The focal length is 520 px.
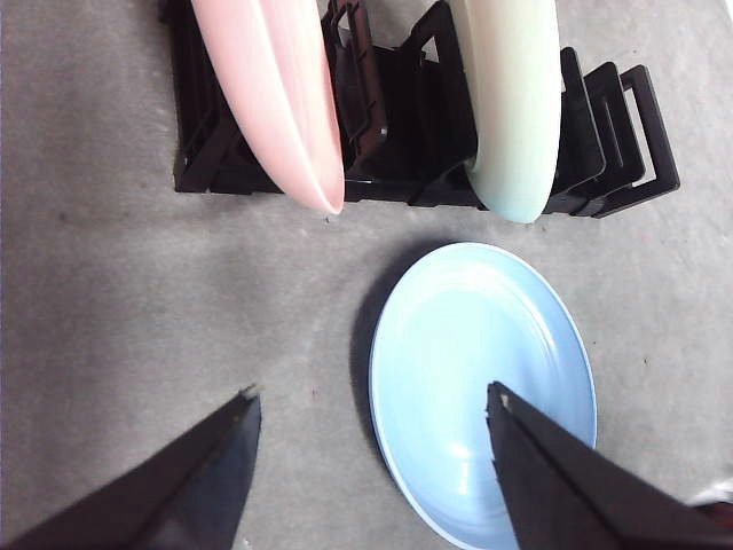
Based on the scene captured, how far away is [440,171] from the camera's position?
0.342 m

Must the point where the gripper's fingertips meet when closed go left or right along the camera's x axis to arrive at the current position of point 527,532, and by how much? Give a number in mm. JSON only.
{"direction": "right", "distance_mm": 28}

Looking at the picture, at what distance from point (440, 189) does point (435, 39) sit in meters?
0.096

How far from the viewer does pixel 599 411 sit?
435 mm

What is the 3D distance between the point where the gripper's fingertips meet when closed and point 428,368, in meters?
0.229

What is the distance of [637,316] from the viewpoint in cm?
50.0

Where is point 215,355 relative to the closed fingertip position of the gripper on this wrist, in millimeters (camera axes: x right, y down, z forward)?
(-84, 12, 150)

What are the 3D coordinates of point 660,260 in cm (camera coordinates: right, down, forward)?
(29.9, -1.6, 54.9)

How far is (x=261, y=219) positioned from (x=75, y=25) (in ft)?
0.456

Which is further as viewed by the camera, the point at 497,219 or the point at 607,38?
the point at 607,38

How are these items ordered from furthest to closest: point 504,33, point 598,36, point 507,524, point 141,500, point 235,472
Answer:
point 598,36 > point 507,524 > point 504,33 > point 235,472 > point 141,500

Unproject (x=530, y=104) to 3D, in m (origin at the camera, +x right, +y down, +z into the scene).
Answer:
(0.073, -0.080, 0.244)

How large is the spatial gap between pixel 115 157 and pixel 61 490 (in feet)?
0.527

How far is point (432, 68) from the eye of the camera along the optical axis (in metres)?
0.371

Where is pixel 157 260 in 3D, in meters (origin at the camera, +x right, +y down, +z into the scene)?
(-0.112, -0.008, 0.269)

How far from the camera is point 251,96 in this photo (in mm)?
180

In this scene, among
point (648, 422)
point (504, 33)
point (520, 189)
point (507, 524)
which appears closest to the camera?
point (504, 33)

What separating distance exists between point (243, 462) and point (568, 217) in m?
0.433

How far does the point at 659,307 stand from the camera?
52.5 cm

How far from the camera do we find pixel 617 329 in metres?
0.478

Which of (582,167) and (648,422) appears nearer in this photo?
(582,167)

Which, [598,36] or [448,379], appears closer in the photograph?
[448,379]

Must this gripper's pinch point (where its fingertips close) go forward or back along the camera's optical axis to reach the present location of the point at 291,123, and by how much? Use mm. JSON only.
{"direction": "forward", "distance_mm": 60}

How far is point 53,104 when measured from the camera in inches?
10.25

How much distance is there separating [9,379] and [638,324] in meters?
0.491

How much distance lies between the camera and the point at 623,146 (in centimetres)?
43.3

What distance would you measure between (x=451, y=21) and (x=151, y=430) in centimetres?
28.3
